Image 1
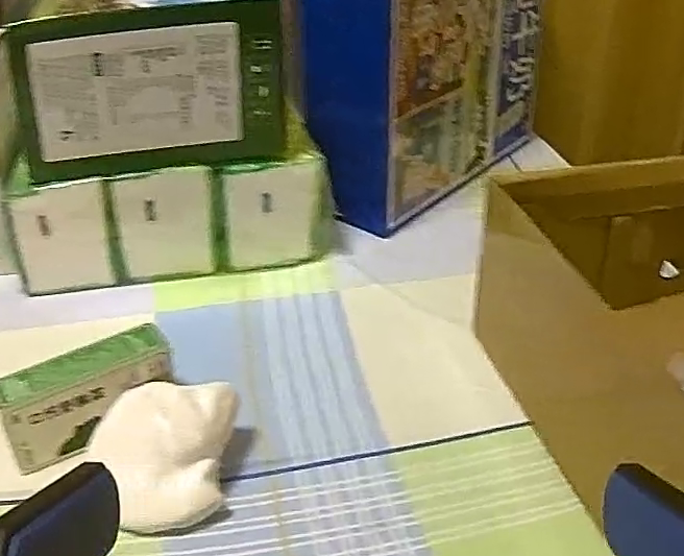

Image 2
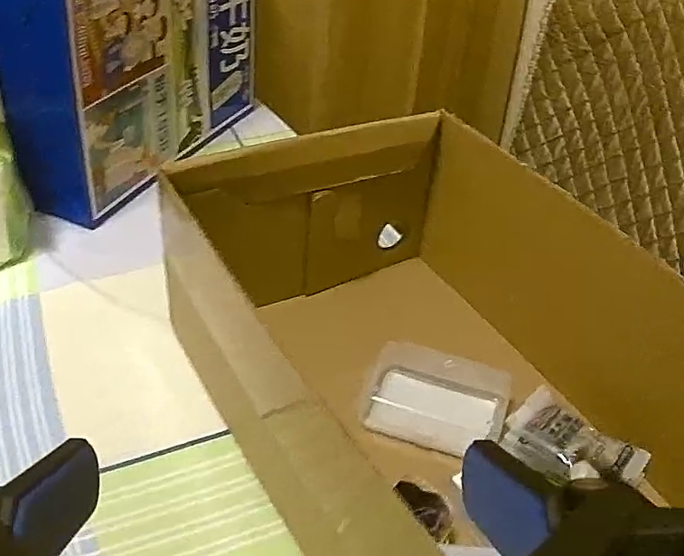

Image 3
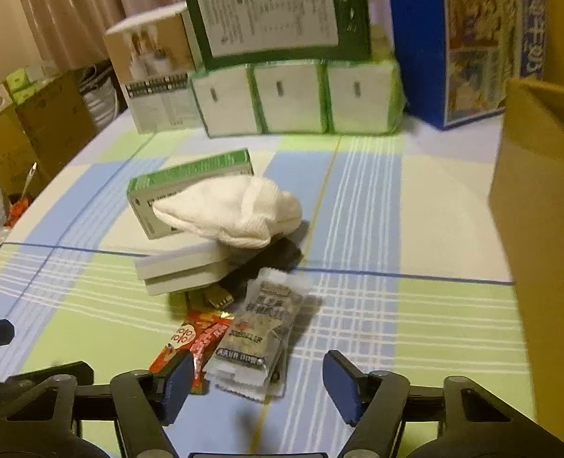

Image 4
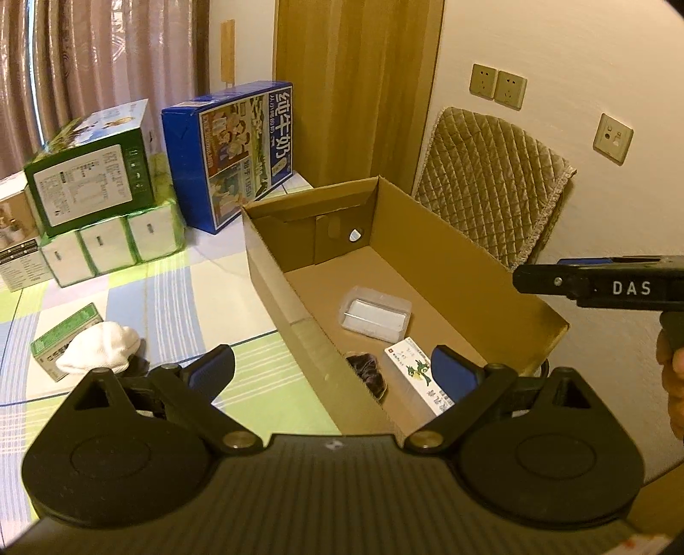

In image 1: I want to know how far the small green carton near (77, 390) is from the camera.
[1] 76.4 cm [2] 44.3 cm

[2]

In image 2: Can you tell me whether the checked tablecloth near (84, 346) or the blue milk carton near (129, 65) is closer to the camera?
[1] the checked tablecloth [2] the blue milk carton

[1]

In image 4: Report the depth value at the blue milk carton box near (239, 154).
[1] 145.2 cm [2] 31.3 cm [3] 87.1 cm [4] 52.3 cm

[4]

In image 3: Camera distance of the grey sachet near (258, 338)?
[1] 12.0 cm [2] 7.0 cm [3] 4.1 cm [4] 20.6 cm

[4]

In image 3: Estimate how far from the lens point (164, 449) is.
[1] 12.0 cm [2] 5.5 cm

[2]

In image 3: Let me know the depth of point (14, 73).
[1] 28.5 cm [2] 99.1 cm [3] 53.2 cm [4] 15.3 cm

[2]

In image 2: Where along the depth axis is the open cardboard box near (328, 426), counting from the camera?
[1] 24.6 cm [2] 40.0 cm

[1]

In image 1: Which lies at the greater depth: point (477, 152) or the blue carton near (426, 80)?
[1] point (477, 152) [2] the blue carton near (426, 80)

[1]

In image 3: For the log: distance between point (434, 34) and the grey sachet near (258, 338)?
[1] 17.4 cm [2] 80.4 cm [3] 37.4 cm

[3]

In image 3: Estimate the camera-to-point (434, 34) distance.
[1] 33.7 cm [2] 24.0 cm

[1]

